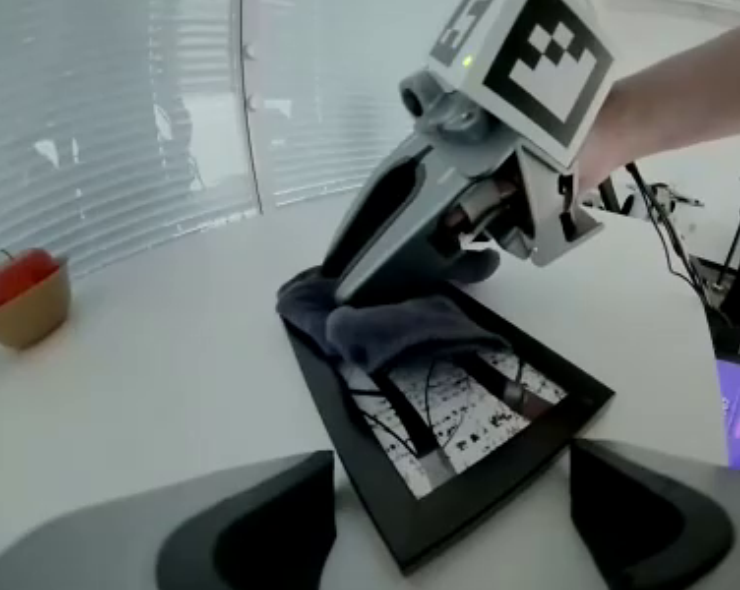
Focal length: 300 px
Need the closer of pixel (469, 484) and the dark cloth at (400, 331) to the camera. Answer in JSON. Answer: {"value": "pixel (469, 484)"}
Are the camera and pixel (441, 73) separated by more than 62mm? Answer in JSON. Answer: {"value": true}
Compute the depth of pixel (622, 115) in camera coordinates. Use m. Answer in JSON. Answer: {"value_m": 0.113}
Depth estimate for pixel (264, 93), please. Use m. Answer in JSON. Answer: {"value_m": 0.522}
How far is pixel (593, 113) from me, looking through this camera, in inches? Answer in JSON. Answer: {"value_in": 3.9}
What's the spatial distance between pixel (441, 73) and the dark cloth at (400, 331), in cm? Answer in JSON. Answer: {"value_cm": 12.5}
